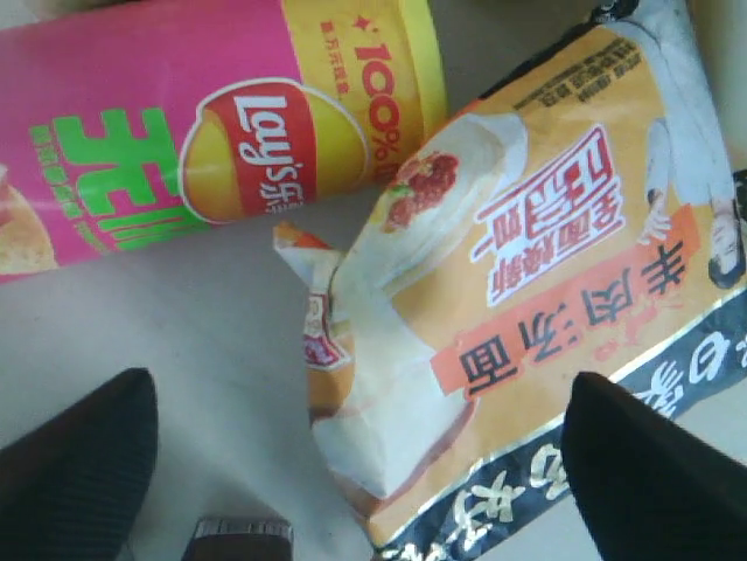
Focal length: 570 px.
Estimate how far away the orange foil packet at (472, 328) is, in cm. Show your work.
True size ≈ 14.0 cm
Endpoints: (314, 437), (726, 156)
Size in pixels = √((726 − 314)² + (437 − 156)²) = 499 px
Distance = focal length × true size ÷ size in pixels = 570 × 14.0 ÷ 499 = 16.0 cm
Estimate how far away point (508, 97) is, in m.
0.142
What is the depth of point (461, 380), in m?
0.154
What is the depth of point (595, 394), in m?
0.106
